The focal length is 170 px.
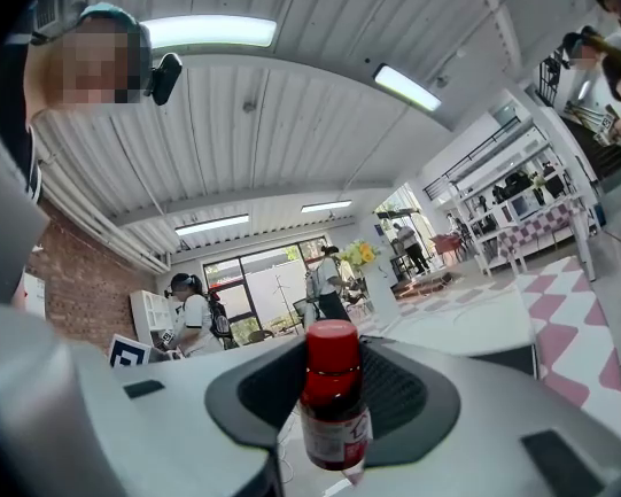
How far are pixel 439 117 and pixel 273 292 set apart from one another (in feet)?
17.417

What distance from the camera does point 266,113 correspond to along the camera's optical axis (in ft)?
5.515

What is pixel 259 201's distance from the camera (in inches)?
116.20

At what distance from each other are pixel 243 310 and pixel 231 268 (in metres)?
1.141

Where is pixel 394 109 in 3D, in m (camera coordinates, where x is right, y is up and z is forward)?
(1.203, 2.115, 2.003)

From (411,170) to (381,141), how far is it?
1701 mm

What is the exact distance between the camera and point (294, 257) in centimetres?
479.8

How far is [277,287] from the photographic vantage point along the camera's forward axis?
4.450 metres

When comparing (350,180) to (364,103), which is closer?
(364,103)

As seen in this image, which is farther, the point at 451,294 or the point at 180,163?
the point at 180,163

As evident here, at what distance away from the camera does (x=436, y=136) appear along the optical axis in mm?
2654

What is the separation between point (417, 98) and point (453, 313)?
2.501 metres

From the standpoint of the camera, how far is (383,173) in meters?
3.745

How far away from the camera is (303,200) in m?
3.845

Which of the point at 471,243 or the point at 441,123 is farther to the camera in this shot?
the point at 471,243

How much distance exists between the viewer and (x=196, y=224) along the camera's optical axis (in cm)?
259.5

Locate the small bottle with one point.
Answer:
[334,404]

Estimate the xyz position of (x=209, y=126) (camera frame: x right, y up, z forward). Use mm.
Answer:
(-1148, 1325, 1573)
